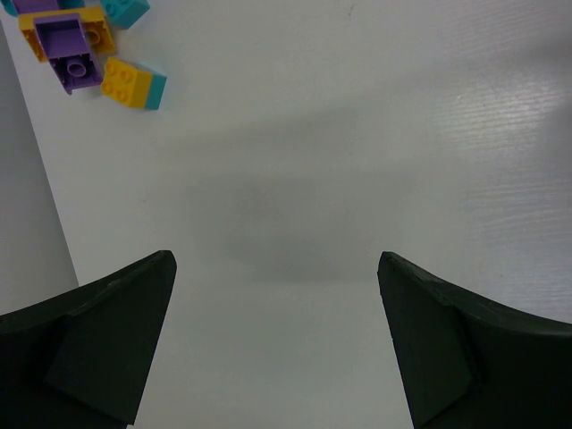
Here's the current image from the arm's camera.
Input: Would the purple lego at <60, 33> appear on the right or left if this photo were shown unmirrored?
Output: left
Input: In which direction, right or left, would the yellow lego at <126, 84> travel across the frame if it were taken away from the middle?
Output: left
